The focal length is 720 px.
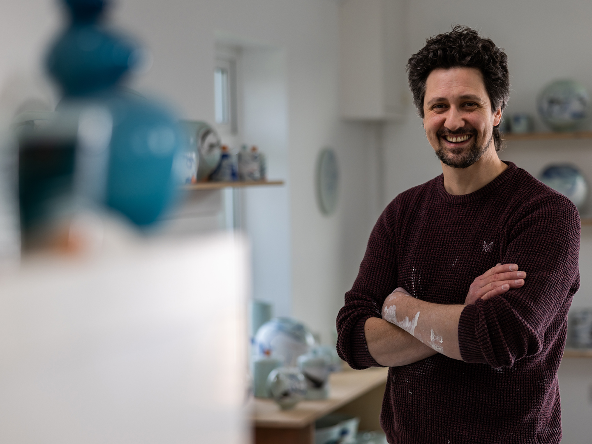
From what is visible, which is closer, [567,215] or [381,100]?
[567,215]

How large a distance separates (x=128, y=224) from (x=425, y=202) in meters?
1.08

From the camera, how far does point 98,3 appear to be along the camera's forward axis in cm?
59

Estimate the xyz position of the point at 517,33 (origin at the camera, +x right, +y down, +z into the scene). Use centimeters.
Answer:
(130, -110, 420)

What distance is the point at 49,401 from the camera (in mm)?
479

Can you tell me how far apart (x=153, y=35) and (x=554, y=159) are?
8.83ft

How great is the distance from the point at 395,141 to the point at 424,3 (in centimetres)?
85

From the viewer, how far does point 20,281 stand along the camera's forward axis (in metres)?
0.45

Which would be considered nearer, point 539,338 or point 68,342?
point 68,342

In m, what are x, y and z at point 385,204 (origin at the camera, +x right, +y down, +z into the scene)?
(0.56, -0.11, 4.55)

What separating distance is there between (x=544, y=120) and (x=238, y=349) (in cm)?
382

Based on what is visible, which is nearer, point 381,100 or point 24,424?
point 24,424

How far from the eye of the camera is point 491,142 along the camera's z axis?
1.50 m

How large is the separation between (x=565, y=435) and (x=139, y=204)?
412 centimetres

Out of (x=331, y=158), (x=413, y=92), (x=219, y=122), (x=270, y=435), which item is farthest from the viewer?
(x=331, y=158)

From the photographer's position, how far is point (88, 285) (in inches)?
19.3

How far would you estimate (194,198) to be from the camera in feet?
8.37

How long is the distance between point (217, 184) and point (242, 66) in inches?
50.2

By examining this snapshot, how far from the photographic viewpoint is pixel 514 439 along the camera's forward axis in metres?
1.33

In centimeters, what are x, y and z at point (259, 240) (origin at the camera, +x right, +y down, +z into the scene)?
(-17, 9, 343)

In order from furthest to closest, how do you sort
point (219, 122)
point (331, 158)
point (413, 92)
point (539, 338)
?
point (331, 158) → point (219, 122) → point (413, 92) → point (539, 338)

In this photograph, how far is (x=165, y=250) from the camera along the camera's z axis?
22.1 inches

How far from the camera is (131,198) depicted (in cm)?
55
